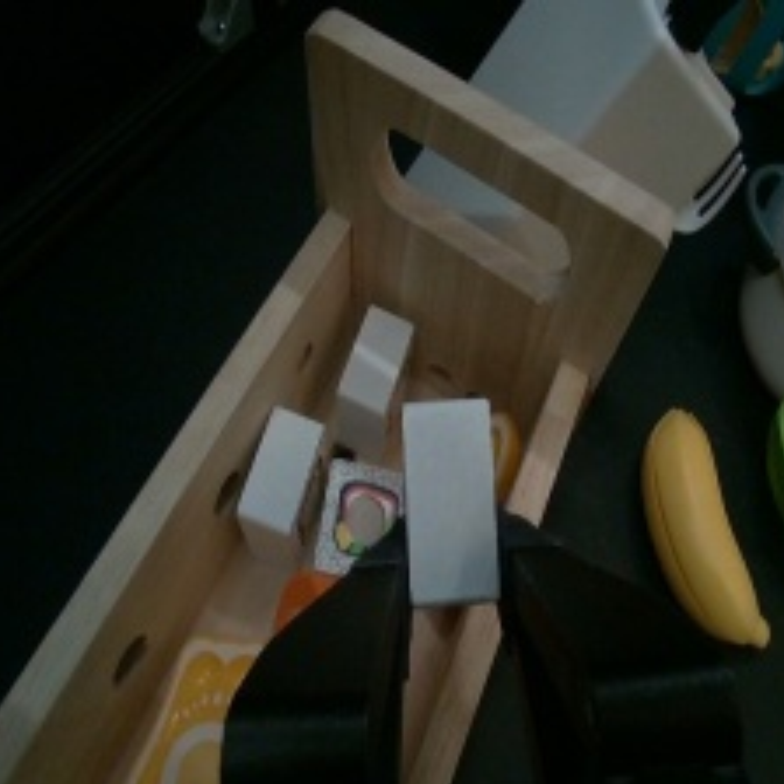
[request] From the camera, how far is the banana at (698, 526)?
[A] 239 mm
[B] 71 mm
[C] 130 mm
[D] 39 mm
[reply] A
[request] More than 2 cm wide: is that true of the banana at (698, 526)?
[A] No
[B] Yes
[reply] B
